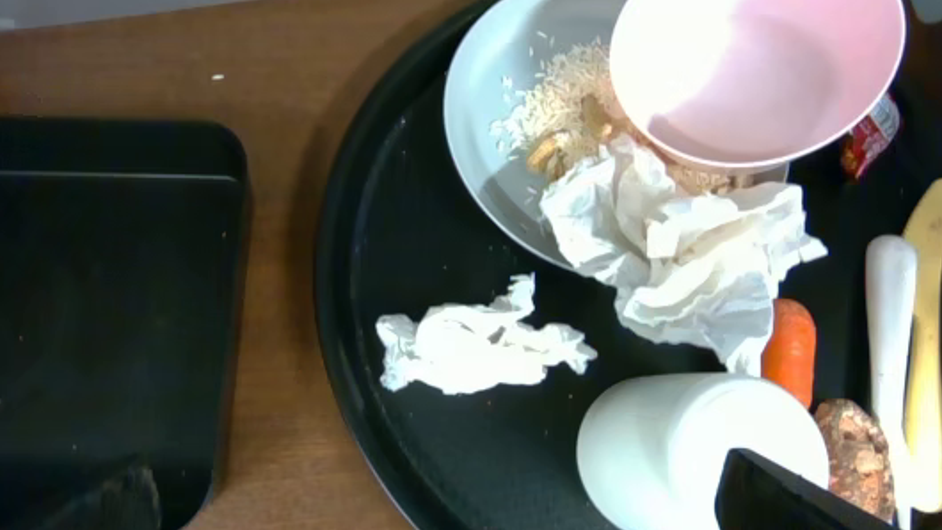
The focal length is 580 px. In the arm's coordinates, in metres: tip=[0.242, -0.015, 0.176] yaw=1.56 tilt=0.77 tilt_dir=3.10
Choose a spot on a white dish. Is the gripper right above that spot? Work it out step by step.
White dish: at (566, 8)
Where the gripper would land: (427, 473)
Gap right in the picture ≈ 0.077 m
Gap up in the picture ≈ 0.257 m
Picture right, in the arm's axes = (cos(yaw), sin(yaw)) = (cos(1.56), sin(1.56)) = (0.011, 1.000)
Picture up, in the arm's axes = (-sin(yaw), cos(yaw)) = (-1.000, 0.011)
Move = gap right · picture right + gap up · picture up = 0.077 · (0.011, 1.000) + 0.257 · (-1.000, 0.011) = (-0.256, 0.080) m
New position = tip + move = (0.242, -0.015) + (-0.256, 0.080) = (-0.014, 0.065) m
Distance to move = √((-0.256)² + 0.080²) = 0.268 m
Lined up (within 0.02 m)? 0.268 ≥ 0.02, so no
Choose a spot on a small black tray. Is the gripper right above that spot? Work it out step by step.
Small black tray: at (470, 454)
Where the gripper would land: (427, 473)
Gap right in the picture ≈ 0.021 m
Gap up in the picture ≈ 0.008 m
Picture right, in the arm's axes = (cos(yaw), sin(yaw)) = (cos(1.56), sin(1.56)) = (0.011, 1.000)
Picture up, in the arm's axes = (-sin(yaw), cos(yaw)) = (-1.000, 0.011)
Move = gap right · picture right + gap up · picture up = 0.021 · (0.011, 1.000) + 0.008 · (-1.000, 0.011) = (-0.008, 0.021) m
New position = tip + move = (0.242, -0.015) + (-0.008, 0.021) = (0.234, 0.006) m
Distance to move = √((-0.008)² + 0.021²) = 0.022 m
Lined up (within 0.02 m)? 0.022 ≥ 0.02, so no
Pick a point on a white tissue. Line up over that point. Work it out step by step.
White tissue: at (695, 253)
Where the gripper would land: (427, 473)
Gap right in the picture ≈ 0.114 m
Gap up in the picture ≈ 0.090 m
Picture right, in the arm's axes = (cos(yaw), sin(yaw)) = (cos(1.56), sin(1.56)) = (0.011, 1.000)
Picture up, in the arm's axes = (-sin(yaw), cos(yaw)) = (-1.000, 0.011)
Move = gap right · picture right + gap up · picture up = 0.114 · (0.011, 1.000) + 0.090 · (-1.000, 0.011) = (-0.089, 0.115) m
New position = tip + move = (0.242, -0.015) + (-0.089, 0.115) = (0.153, 0.100) m
Distance to move = √((-0.089)² + 0.115²) = 0.145 m
Lined up before the move (within 0.02 m)? 0.145 ≥ 0.02, so no
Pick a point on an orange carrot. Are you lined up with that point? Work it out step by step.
Orange carrot: at (790, 351)
Where the gripper would land: (427, 473)
Gap right in the picture ≈ 0.165 m
Gap up in the picture ≈ 0.054 m
Picture right, in the arm's axes = (cos(yaw), sin(yaw)) = (cos(1.56), sin(1.56)) = (0.011, 1.000)
Picture up, in the arm's axes = (-sin(yaw), cos(yaw)) = (-1.000, 0.011)
Move = gap right · picture right + gap up · picture up = 0.165 · (0.011, 1.000) + 0.054 · (-1.000, 0.011) = (-0.052, 0.166) m
New position = tip + move = (0.242, -0.015) + (-0.052, 0.166) = (0.190, 0.151) m
Distance to move = √((-0.052)² + 0.166²) = 0.174 m
Lined up (within 0.02 m)? 0.174 ≥ 0.02, so no
